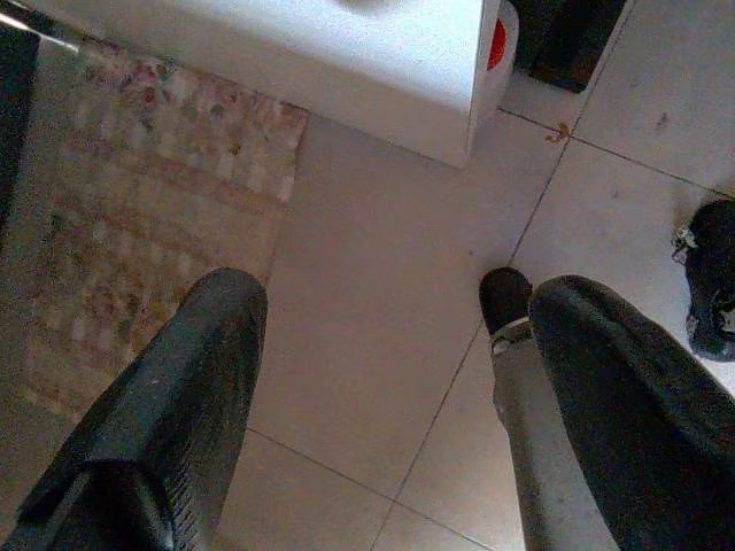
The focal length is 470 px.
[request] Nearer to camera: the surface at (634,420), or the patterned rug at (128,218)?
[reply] the surface at (634,420)
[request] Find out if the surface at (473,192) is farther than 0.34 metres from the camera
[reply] yes
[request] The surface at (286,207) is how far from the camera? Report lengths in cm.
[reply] 65.4 centimetres
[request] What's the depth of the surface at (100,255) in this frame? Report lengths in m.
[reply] 0.728 metres
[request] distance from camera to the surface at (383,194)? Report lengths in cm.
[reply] 62.3 centimetres
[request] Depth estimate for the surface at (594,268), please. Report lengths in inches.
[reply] 22.8 inches
